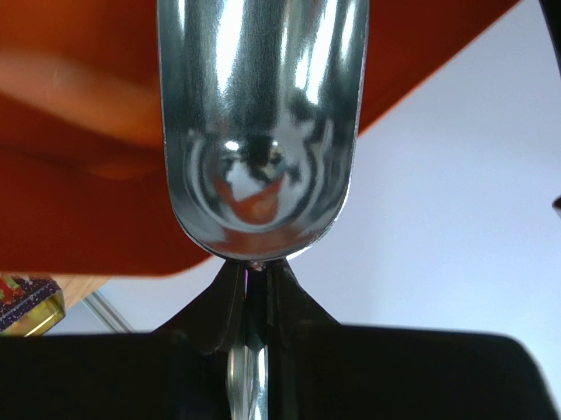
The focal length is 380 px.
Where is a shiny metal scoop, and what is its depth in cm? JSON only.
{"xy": [262, 57], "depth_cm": 9.7}
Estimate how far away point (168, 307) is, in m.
0.829
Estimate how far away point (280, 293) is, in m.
0.093
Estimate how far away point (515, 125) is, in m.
0.474
